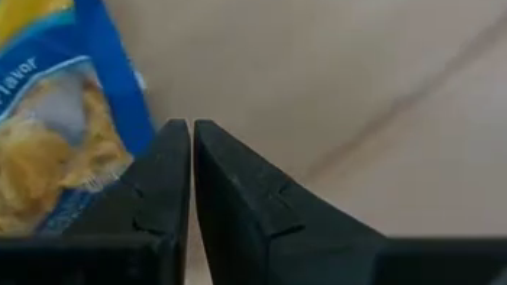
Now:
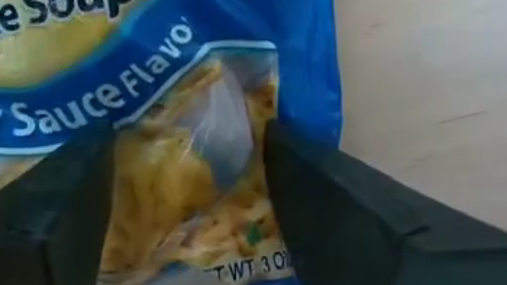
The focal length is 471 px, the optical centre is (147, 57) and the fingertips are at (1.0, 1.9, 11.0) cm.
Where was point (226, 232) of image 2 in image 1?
[86, 165]
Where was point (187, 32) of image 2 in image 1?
[27, 66]
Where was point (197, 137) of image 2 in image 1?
[43, 119]
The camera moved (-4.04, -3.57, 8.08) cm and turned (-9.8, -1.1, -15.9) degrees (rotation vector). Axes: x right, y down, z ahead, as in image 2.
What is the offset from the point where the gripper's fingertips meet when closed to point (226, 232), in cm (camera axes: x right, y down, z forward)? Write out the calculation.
In image 1: (86, 165)
Lens distortion: small
Without the rotation = (86, 165) rotated by (9.8, 1.1, 15.9) degrees = (81, 65)
Shift in y = 65 - 232 = -167 px
Pixels from centre = 65 - 57 = 8 px
Depth = (focal length × move down - pixels from centre × move ahead) / shift = (471 × (-3.57) - 8 × 8.08) / (-167) = (-1681.47 - 64.64) / (-167) = -1746.11 / (-167) = 10.5 cm
Right of the camera = (x - centre x) × depth / focal length = (226 - 147) × 10.5 / 471 = 1.8 cm
Down from the camera = (y - centre y) × depth / focal length = (232 - 57) × 10.5 / 471 = 3.9 cm
Offset = (right, down, depth) - fingertips = (1.8, 3.9, 10.5) - (1.0, 1.9, 11.0) = (0.8, 2.0, -0.5) cm
Between the fingers? maybe
